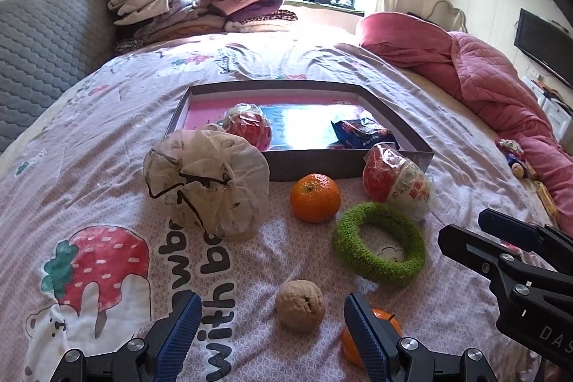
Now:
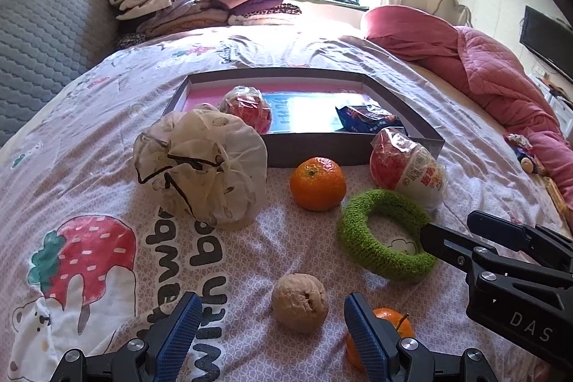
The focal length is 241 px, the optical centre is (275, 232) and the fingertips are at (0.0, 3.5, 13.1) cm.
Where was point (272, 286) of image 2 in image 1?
[275, 291]
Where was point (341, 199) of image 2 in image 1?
[336, 212]
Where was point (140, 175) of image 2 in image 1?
[151, 190]
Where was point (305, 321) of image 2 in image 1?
[305, 322]
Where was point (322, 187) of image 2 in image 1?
[319, 202]
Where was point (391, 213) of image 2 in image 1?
[381, 224]
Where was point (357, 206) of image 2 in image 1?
[350, 219]
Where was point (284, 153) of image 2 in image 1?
[283, 168]
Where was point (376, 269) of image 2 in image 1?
[367, 275]
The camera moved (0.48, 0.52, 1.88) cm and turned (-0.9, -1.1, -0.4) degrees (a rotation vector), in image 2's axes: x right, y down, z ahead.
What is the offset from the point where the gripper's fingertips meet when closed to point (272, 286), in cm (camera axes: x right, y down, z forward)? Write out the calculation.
In image 1: (275, 291)
Lens distortion: small
Corrected for the turn = (275, 291) rotated by (0.9, 1.1, 0.4) degrees = (279, 287)
Shift in x = 279 - 272 = 7 px, too small to triangulate
Depth by eye ≈ 14.5 cm
Right of the camera = (x - centre x) × depth / focal length = (272 - 275) × 14.5 / 241 = -0.2 cm
Down from the camera = (y - centre y) × depth / focal length = (286 - 232) × 14.5 / 241 = 3.2 cm
Offset = (right, down, depth) - fingertips = (-0.2, 3.2, 14.5) - (0.0, 3.5, 13.1) = (-0.2, -0.3, 1.4) cm
If I closed now, would that point be between the fingertips? maybe
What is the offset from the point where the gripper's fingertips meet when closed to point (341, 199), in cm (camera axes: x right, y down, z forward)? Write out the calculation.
In image 1: (336, 212)
Lens distortion: small
Corrected for the turn = (336, 212) rotated by (0.9, 1.1, 0.4) degrees = (341, 209)
Shift in y = 209 - 199 = 10 px
Pixels from centre = 209 - 232 = -23 px
Depth = (focal length × move down - pixels from centre × move ahead) / shift = (241 × 0.52 - (-23) × 1.88) / 10 = (125.32 - (-43.24)) / 10 = 168.56 / 10 = 16.9 cm
Right of the camera = (x - centre x) × depth / focal length = (341 - 275) × 16.9 / 241 = 4.6 cm
Down from the camera = (y - centre y) × depth / focal length = (199 - 232) × 16.9 / 241 = -2.3 cm
Offset = (right, down, depth) - fingertips = (4.6, -2.3, 16.9) - (0.0, 3.5, 13.1) = (4.6, -5.8, 3.8) cm
If I closed now, would that point be between the fingertips? no
